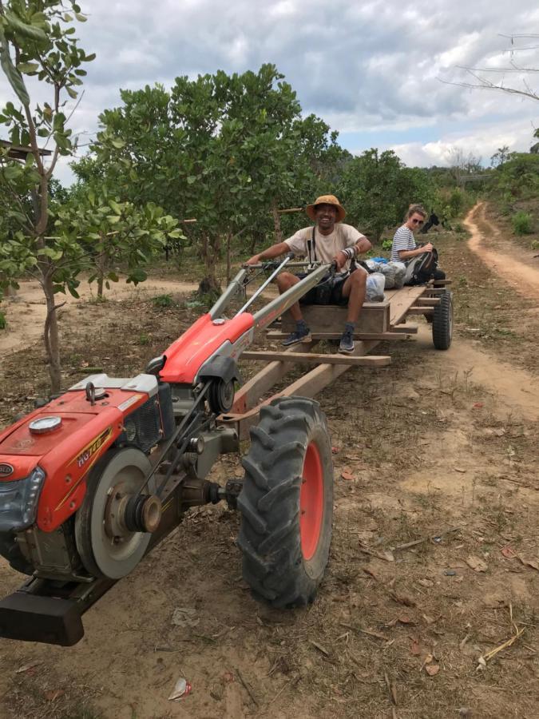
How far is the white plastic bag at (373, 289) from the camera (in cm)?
538.7
